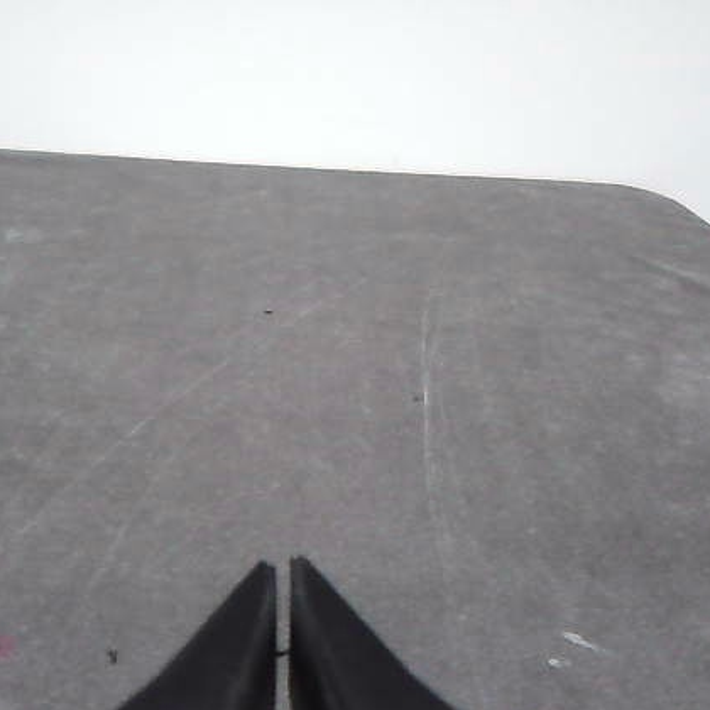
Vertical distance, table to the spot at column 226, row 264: 0 cm
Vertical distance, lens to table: 21 cm
